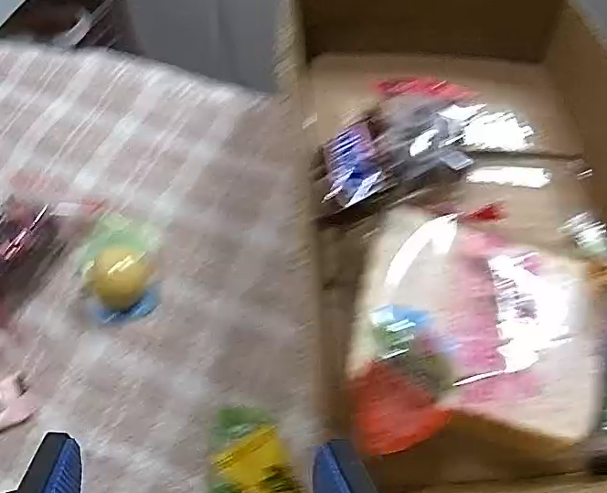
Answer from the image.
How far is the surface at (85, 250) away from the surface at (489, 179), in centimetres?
about 20.6cm

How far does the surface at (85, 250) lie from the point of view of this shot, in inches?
about 10.2in

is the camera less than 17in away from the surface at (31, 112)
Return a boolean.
true

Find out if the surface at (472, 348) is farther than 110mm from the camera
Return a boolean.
true

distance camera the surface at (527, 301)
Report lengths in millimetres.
about 208mm

